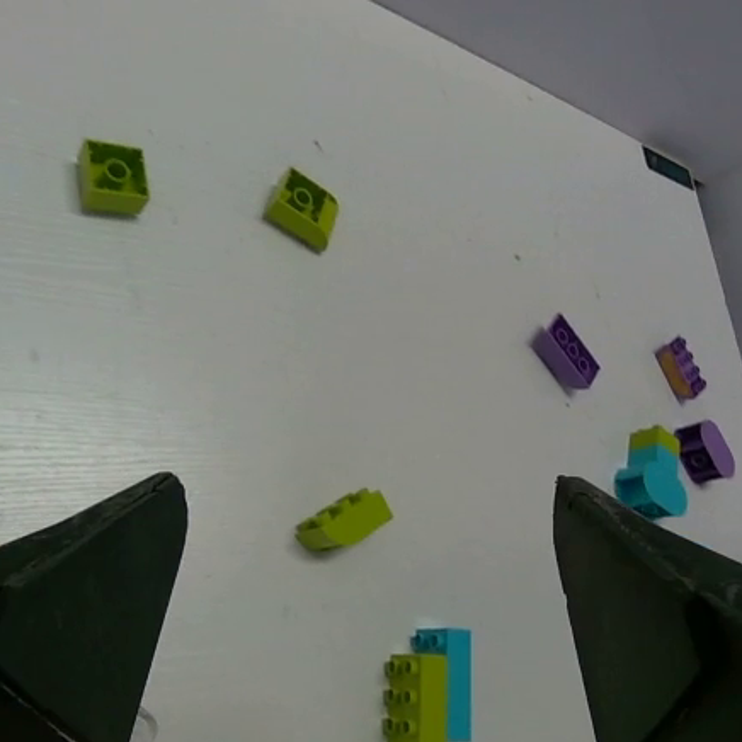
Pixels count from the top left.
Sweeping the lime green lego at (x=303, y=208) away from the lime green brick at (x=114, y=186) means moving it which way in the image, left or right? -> right
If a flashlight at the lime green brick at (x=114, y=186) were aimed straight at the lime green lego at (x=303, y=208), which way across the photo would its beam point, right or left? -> right
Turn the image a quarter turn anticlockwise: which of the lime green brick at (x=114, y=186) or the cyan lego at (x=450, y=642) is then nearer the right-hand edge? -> the cyan lego
